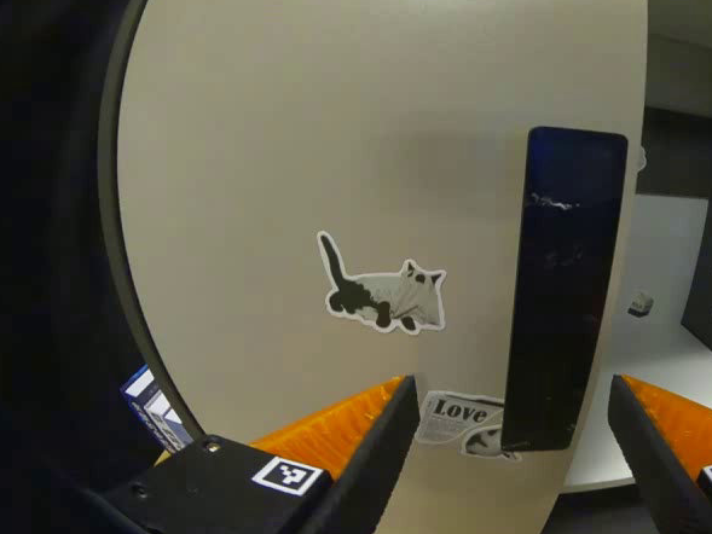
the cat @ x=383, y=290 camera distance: 165 mm
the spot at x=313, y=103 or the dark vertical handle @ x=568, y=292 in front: the dark vertical handle @ x=568, y=292
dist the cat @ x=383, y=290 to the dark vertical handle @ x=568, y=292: 79 mm
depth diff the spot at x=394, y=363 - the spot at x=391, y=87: 47 mm
